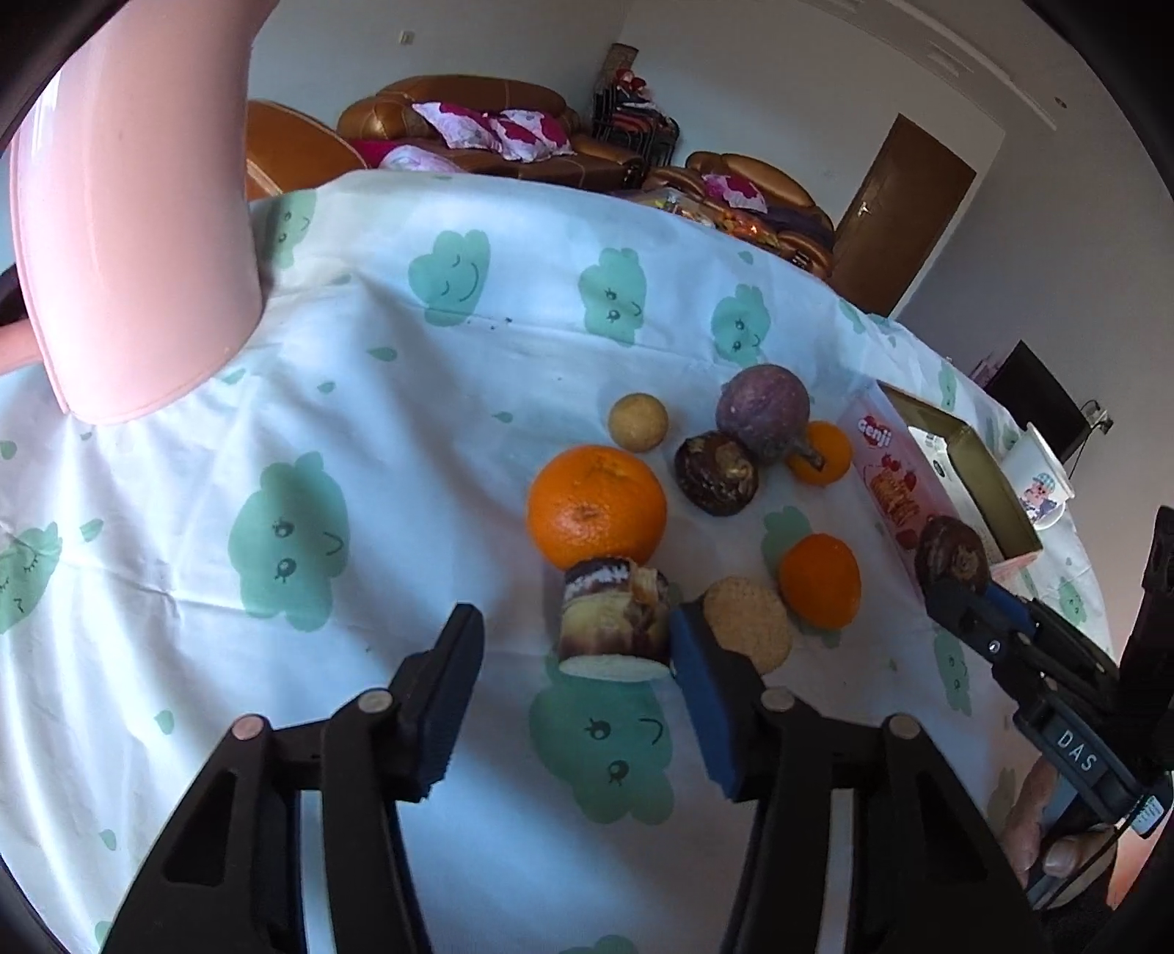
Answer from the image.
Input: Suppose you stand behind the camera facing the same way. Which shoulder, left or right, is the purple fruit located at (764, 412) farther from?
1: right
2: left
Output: 2: left
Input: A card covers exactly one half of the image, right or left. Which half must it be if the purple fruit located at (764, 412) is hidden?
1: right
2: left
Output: 1: right
